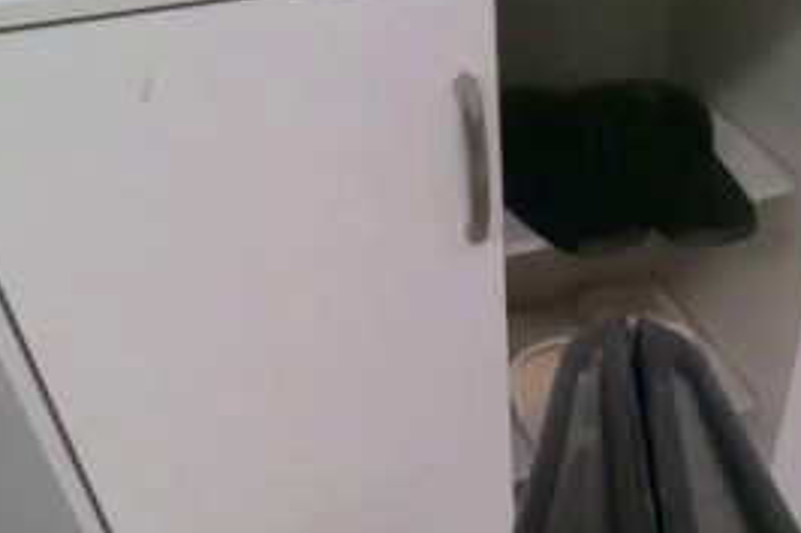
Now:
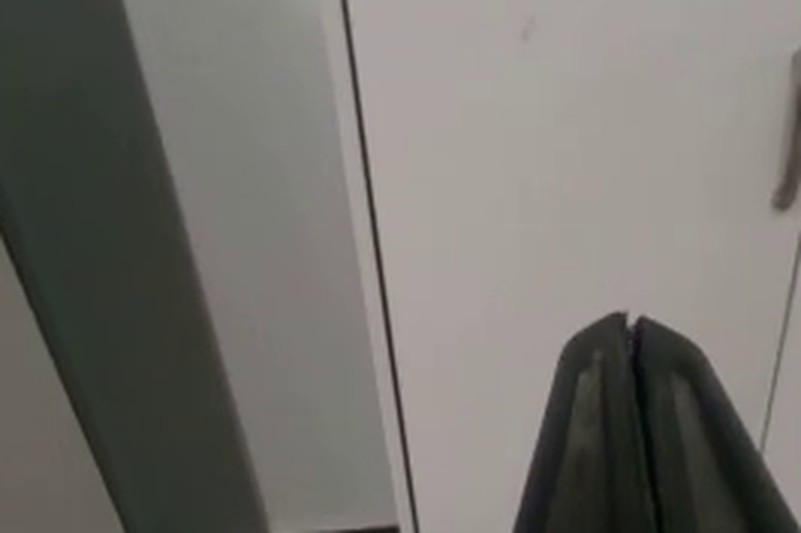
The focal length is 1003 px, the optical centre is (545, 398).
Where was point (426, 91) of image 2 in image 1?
[36, 172]
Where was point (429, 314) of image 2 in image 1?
[106, 413]
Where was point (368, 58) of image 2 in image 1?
out of view
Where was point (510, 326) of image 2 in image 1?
[206, 409]
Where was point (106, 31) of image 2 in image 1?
out of view
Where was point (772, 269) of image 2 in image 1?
[481, 302]
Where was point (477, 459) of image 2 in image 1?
out of view
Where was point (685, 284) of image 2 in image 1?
[391, 332]
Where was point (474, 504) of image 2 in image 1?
out of view
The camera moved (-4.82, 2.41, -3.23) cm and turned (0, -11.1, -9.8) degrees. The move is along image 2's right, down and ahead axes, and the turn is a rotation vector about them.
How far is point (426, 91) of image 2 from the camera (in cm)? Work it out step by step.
Same point in image 1: (36, 172)
Lens distortion: small
Corrected for the turn = (36, 172) rotated by (0, 11.1, 9.8) degrees = (302, 126)
Parallax in x = 302 − 426 = -124 px
Pixels from centre = 302 − 545 = -243 px
Depth = (focal length × move right − pixels from centre × move ahead) ÷ parallax = (1003 × (-4.82) − (-243) × (-3.23)) ÷ (-124) = (-4834.46 − 784.89) ÷ (-124) = -5619.35 ÷ (-124) = 45.3 cm
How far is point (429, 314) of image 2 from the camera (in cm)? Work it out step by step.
Same point in image 1: (106, 413)
Lens distortion: small
Corrected for the turn = (106, 413) rotated by (0, 11.1, 9.8) degrees = (325, 358)
Parallax in x = 325 − 429 = -104 px
Pixels from centre = 325 − 545 = -220 px
Depth = (focal length × move right − pixels from centre × move ahead) ÷ parallax = (1003 × (-4.82) − (-220) × (-3.23)) ÷ (-104) = (-4834.46 − 710.6) ÷ (-104) = -5545.06 ÷ (-104) = 53.3 cm
